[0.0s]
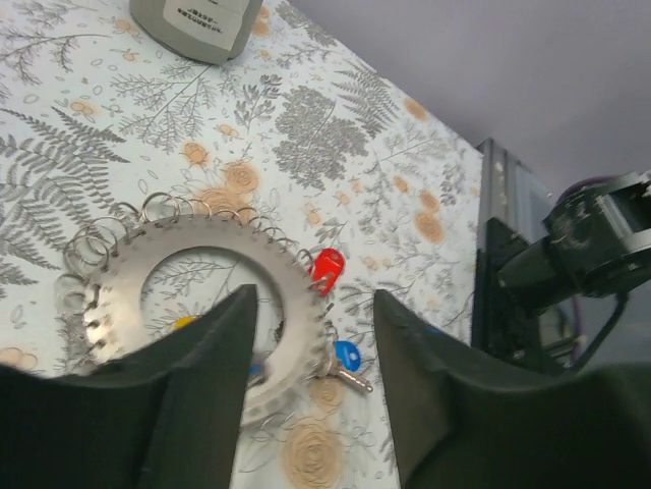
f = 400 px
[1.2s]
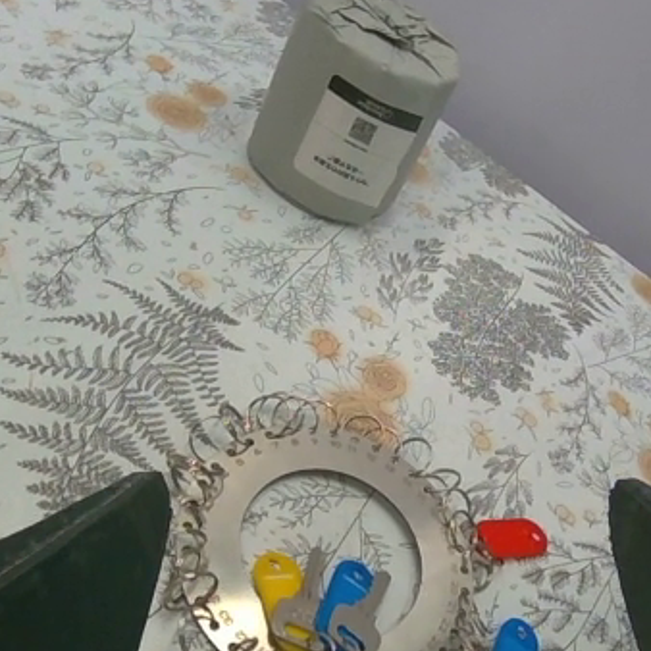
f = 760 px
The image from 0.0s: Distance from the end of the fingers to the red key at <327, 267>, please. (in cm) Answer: Roughly 15.2 centimetres.
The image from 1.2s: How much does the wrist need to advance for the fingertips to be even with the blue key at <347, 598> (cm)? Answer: Roughly 6.3 centimetres.
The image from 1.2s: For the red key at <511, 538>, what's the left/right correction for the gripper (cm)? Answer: 6.2 centimetres right.
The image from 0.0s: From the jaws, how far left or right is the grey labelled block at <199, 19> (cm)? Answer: 10.0 centimetres left.
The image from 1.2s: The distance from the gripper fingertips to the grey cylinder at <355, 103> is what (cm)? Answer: Roughly 35.5 centimetres.
